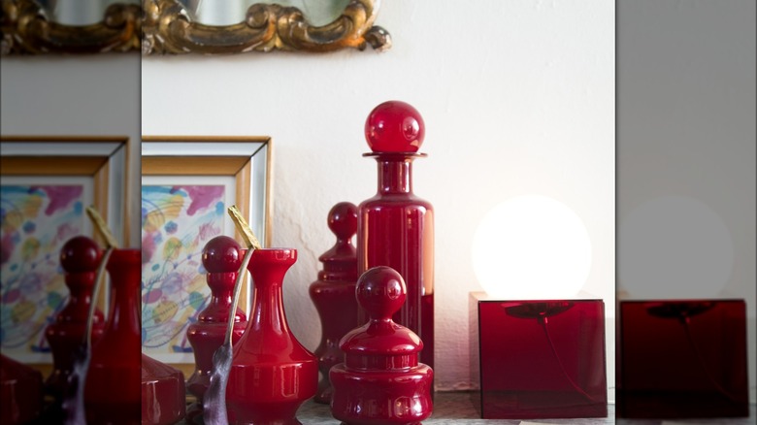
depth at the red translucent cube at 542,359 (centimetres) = 111.5
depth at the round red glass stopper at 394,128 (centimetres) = 113.3
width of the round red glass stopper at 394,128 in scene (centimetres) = 6.6
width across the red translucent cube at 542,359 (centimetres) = 13.5
